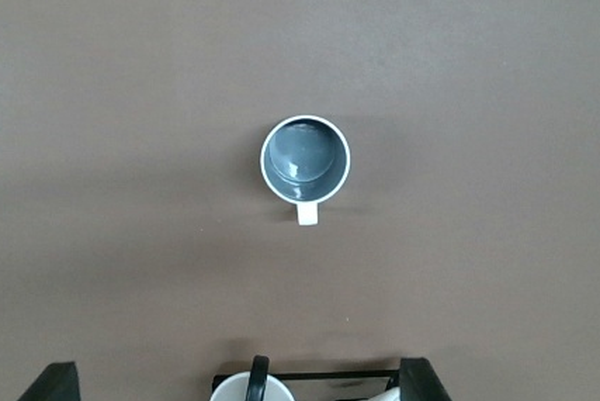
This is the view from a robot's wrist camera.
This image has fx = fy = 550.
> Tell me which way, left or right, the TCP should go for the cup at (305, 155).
Right.
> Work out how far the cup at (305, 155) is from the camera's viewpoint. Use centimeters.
59.1 cm.
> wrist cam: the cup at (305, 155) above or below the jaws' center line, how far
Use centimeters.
2.7 cm up.
